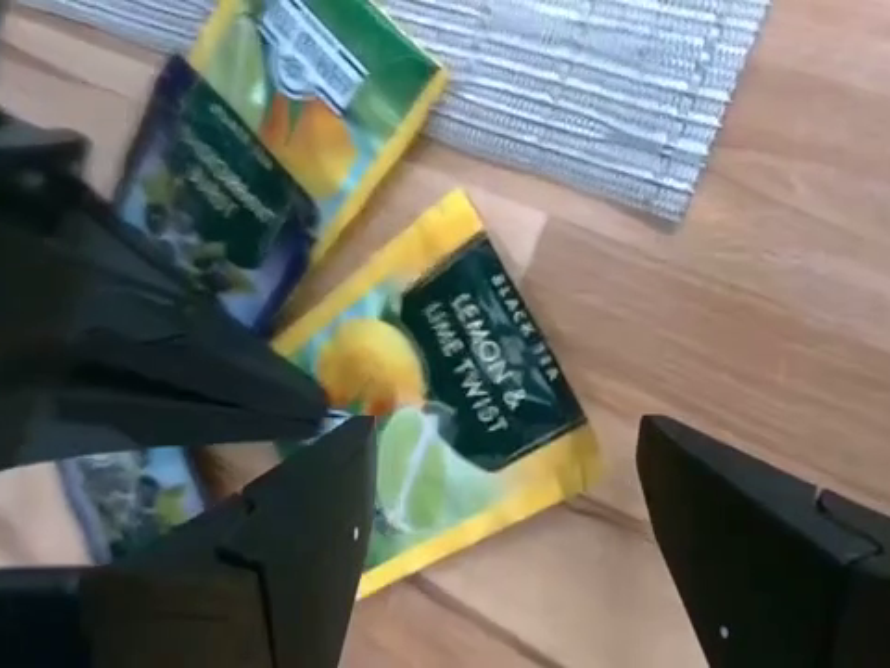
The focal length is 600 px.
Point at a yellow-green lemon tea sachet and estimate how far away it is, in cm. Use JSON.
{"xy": [419, 344], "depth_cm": 13.1}
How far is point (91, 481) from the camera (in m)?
0.175
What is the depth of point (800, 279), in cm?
10.1
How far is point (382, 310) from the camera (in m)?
0.134
